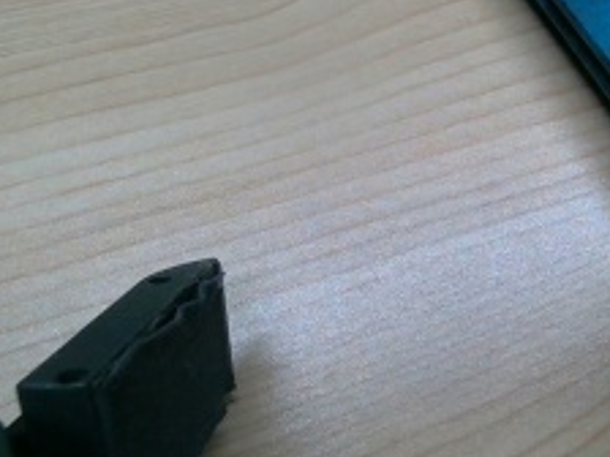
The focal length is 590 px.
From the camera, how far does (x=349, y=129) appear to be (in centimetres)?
12.7

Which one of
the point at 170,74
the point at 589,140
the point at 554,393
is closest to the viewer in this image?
the point at 554,393

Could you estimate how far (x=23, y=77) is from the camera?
0.15m

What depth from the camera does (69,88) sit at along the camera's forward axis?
144mm

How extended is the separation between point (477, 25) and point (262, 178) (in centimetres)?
6.3

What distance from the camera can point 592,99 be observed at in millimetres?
122

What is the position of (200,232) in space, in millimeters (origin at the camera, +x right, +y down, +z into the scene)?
(-20, 1, 119)

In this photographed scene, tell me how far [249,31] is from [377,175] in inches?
2.06

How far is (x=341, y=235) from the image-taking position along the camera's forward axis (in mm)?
114

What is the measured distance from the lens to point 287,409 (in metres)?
0.10

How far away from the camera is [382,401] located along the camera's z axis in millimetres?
97

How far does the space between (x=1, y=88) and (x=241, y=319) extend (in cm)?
8.2

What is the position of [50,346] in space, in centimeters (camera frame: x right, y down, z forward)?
(-4.4, 2.1, 11.2)

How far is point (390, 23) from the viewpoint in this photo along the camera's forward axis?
0.464 ft

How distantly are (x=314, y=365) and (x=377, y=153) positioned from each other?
0.05m

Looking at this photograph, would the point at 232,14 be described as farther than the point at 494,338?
Yes

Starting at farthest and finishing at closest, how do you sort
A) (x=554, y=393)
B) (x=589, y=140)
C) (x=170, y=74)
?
(x=170, y=74) → (x=589, y=140) → (x=554, y=393)

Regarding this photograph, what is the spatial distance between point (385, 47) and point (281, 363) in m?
0.08

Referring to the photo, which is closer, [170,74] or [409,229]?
[409,229]

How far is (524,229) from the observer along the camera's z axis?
109 millimetres

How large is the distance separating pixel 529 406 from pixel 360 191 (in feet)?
0.17

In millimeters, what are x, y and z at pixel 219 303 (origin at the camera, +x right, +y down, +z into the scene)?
(-12, 11, 88)
